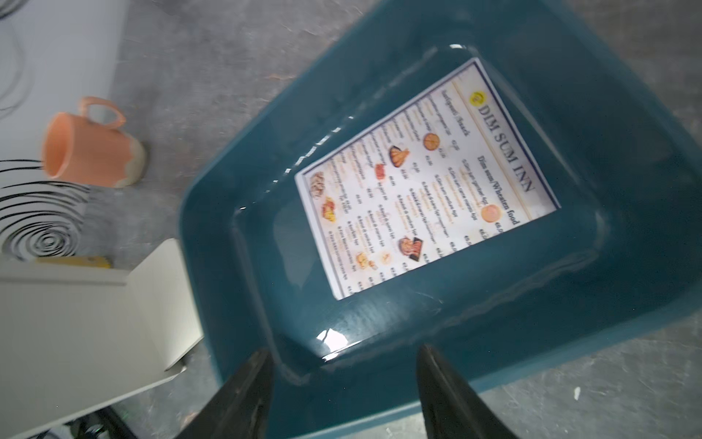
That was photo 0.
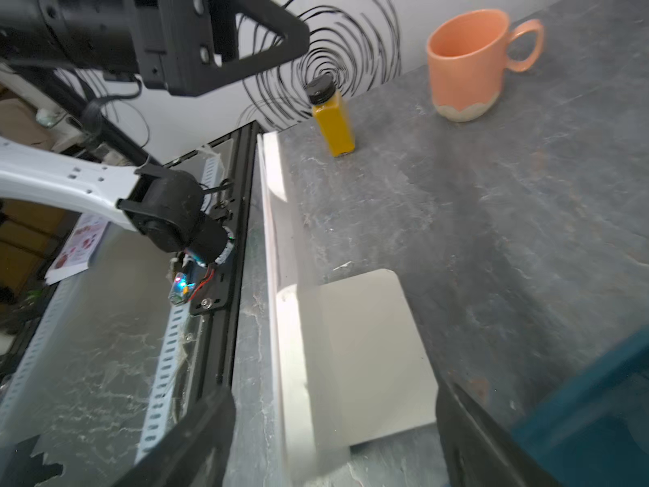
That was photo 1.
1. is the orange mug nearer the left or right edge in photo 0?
Left
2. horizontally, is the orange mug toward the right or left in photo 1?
Right
